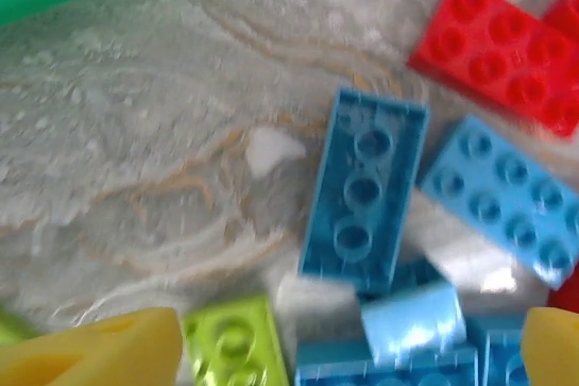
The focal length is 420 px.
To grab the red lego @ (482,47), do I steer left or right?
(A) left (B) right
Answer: B
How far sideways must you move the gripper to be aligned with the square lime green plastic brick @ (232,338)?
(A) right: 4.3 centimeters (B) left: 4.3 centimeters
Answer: B
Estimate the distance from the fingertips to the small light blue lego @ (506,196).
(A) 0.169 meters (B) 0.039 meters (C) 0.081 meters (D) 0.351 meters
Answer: C
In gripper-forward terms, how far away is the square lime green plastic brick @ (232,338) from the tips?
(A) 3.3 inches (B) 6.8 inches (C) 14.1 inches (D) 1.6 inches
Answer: D
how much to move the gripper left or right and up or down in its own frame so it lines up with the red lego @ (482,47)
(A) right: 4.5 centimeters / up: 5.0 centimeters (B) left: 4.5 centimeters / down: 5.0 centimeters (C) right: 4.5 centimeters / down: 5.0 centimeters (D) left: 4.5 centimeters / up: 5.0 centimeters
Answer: A
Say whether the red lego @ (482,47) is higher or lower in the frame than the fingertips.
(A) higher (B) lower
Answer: A
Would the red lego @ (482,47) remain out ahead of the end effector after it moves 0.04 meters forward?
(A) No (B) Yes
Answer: B
